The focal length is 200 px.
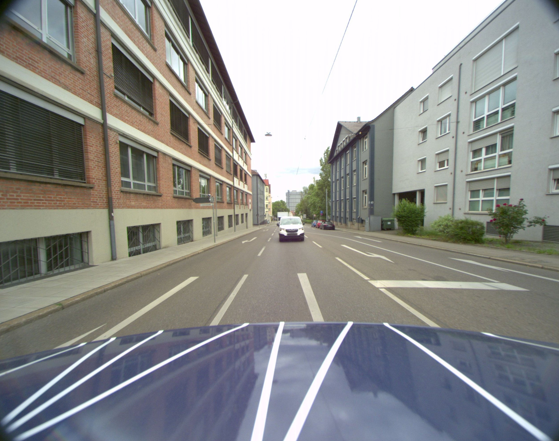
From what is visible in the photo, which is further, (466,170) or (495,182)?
(466,170)

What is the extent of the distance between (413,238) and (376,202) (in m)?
8.93

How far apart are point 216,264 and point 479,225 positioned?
14120 mm

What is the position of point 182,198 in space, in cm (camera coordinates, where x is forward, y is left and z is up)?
(1292, 614, 137)

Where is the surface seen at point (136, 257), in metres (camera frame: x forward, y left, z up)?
(9.42, 6.58, -1.71)

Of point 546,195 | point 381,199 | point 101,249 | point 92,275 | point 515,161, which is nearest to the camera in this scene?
point 92,275

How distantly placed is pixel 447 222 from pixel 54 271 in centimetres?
1866

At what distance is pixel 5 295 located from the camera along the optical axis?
4.59 metres

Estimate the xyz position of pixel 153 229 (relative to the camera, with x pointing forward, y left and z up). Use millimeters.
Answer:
(10545, 6468, -454)

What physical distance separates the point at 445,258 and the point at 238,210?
24.2 meters

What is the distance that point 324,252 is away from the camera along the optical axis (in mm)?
9656

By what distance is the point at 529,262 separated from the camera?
735 cm

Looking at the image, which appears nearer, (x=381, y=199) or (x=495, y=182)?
(x=495, y=182)

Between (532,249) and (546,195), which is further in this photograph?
(546,195)

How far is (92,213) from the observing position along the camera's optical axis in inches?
272

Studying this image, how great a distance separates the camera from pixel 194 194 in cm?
1486

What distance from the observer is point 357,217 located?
27.9m

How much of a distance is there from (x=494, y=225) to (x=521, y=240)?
6.59ft

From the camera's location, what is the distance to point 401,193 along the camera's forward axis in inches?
903

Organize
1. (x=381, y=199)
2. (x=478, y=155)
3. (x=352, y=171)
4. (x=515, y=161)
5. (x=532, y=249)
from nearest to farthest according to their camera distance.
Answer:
(x=532, y=249) → (x=515, y=161) → (x=478, y=155) → (x=381, y=199) → (x=352, y=171)

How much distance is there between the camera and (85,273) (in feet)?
21.3

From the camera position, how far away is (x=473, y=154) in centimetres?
1386

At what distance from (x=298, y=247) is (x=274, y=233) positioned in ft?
40.0
